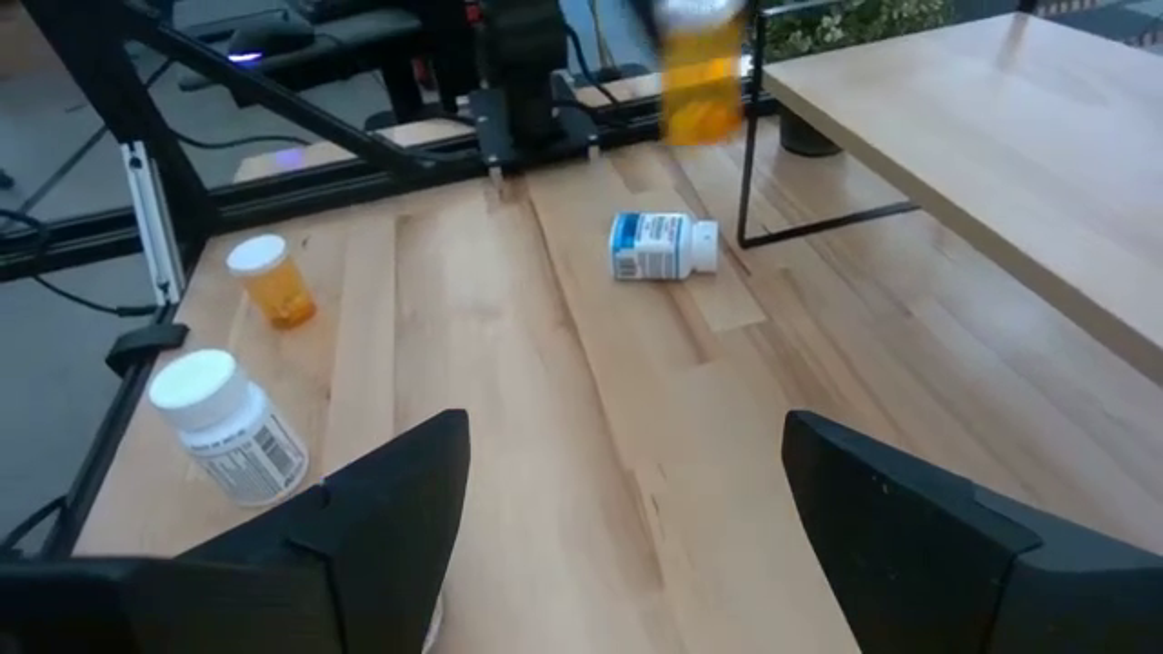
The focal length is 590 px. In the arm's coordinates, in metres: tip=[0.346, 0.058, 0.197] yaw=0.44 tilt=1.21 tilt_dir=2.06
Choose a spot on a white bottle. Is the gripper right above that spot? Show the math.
White bottle: at (240, 438)
Going straight down, the gripper lands: below the image
Offset right in the image ≈ -0.217 m
Offset up in the image ≈ 0.132 m
Image right, in the arm's axes = (cos(yaw), sin(yaw)) = (cos(0.44), sin(0.44)) = (0.905, 0.426)
Image up, in the arm's axes = (-sin(yaw), cos(yaw)) = (-0.426, 0.905)
Move = offset right × image right + offset up × image up = -0.217 × (0.905, 0.426) + 0.132 × (-0.426, 0.905) = (-0.253, 0.027) m
Goal = tip + move = (0.346, 0.058) + (-0.253, 0.027) = (0.093, 0.085) m
Length of the move = √((-0.253)² + 0.027²) = 0.254 m
Lined up (within 0.02 m)? 0.254 ≥ 0.02, so no
